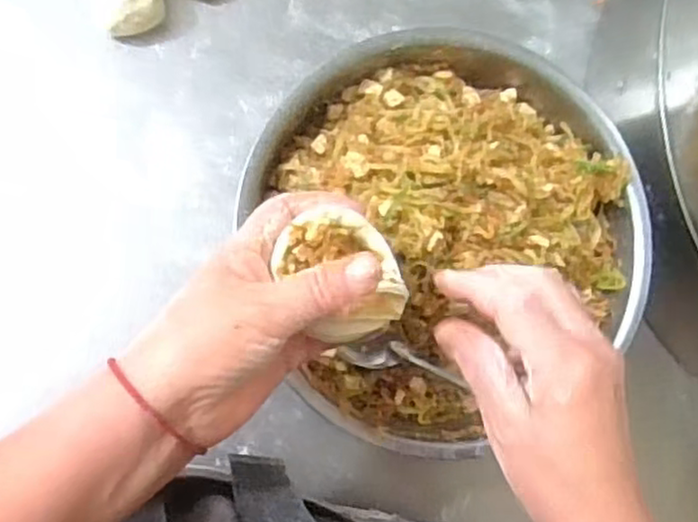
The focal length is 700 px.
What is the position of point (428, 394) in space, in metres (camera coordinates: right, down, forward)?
(0.053, 0.091, 0.460)

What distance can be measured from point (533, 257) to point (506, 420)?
148mm

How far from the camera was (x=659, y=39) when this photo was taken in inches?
18.69

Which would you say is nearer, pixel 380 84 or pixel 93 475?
pixel 93 475

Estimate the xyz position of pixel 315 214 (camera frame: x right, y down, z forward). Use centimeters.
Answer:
(-1.6, -2.0, 33.1)

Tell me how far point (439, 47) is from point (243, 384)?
0.888 feet

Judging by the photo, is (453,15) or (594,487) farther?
(453,15)

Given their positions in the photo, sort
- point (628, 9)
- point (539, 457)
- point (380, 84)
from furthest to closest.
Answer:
point (628, 9), point (380, 84), point (539, 457)

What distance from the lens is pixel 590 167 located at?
0.468 meters

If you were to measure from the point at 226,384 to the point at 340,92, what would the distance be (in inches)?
9.45

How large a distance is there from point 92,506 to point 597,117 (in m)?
0.386

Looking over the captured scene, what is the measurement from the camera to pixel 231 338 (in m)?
0.289

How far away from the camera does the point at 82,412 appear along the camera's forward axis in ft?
0.918

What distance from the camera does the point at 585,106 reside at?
1.544 ft

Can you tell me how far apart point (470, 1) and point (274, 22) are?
0.483ft

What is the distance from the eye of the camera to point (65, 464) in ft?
0.884

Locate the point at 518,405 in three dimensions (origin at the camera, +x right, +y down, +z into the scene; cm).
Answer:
(7.6, 6.6, 31.0)

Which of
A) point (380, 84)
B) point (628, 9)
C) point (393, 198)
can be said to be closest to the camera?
point (393, 198)

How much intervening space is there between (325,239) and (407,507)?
0.825 ft

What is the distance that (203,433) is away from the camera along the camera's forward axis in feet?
0.985

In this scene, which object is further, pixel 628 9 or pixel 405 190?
pixel 628 9

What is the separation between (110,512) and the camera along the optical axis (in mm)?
286

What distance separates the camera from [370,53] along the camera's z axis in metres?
0.453
